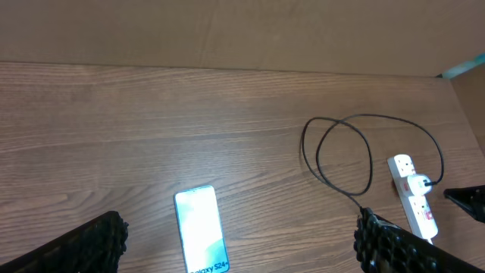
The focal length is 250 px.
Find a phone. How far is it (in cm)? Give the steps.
Position in the image: (206, 257)
Edge pixels: (181, 235), (221, 228)
Span in pixels = sqrt((221 - 181)**2 + (235 - 228)**2) = 41 px
True span ~ 7.4 cm
Distance from the camera = focal length * true span / span in pixels = 250 * 7.4 / 41 = 45.1 cm
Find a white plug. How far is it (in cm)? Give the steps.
Position in the image: (410, 181)
Edge pixels: (402, 154), (432, 236)
Span in pixels = sqrt((432 - 402)**2 + (236 - 154)**2) = 87 px
True span ~ 20.8 cm
Distance from the camera = focal length * true span / span in pixels = 250 * 20.8 / 87 = 59.8 cm
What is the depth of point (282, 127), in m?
0.590
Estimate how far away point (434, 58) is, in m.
0.724
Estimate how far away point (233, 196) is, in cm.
50.0
